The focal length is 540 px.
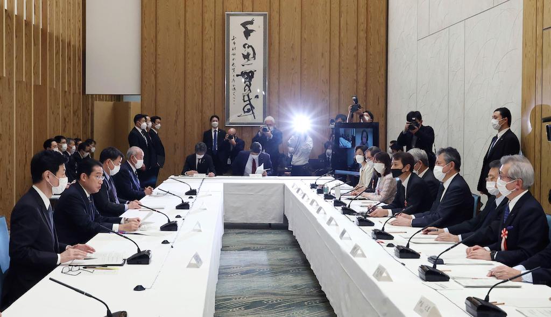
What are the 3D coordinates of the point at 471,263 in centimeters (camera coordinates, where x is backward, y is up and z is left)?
(-249, -48, -90)

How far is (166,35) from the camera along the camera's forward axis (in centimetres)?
923

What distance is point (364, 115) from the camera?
312 inches

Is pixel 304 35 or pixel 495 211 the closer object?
pixel 495 211

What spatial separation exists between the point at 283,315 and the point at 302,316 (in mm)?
121

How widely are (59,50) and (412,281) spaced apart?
7.26 metres

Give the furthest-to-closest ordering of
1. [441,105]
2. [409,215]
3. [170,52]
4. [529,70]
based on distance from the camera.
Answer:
[170,52] > [441,105] > [529,70] > [409,215]

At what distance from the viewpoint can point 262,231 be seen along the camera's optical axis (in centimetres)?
632

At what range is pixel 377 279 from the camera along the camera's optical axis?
2211 mm

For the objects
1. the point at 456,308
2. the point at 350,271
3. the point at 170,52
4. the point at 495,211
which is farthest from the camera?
the point at 170,52

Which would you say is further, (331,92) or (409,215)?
(331,92)

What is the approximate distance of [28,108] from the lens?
688 centimetres

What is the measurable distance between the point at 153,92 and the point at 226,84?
128 centimetres

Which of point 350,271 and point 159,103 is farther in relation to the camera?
point 159,103

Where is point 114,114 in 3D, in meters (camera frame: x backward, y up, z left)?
(-9.56, 0.77, 2.85)

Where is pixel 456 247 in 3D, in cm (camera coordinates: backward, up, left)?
(-282, -47, -94)

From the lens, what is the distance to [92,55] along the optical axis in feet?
29.7

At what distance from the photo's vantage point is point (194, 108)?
30.5ft

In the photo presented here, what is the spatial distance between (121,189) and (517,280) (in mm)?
4033

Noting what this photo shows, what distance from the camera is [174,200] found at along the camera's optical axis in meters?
4.77

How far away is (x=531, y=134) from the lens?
4.94 metres

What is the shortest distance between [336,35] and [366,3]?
785 mm

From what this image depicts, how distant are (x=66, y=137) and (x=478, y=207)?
20.2ft
